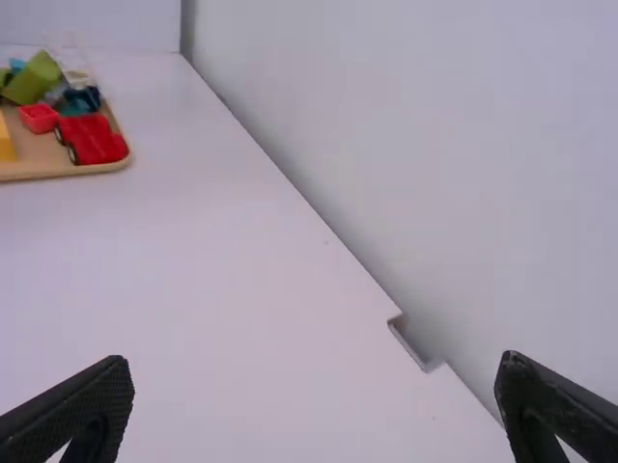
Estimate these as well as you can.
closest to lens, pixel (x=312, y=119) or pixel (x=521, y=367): pixel (x=521, y=367)
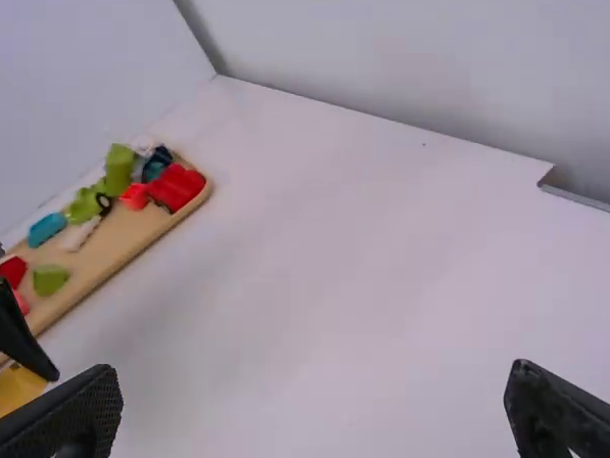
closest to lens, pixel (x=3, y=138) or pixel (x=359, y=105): pixel (x=359, y=105)
